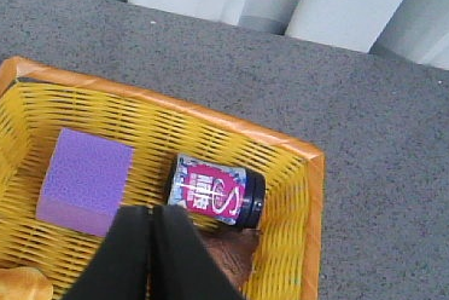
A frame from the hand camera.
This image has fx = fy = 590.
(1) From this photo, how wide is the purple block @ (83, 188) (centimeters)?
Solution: 5.8 cm
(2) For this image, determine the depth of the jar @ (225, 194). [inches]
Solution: 19.1 in
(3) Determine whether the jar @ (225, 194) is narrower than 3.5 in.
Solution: Yes
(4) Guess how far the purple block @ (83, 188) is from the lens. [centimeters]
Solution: 44.8 cm
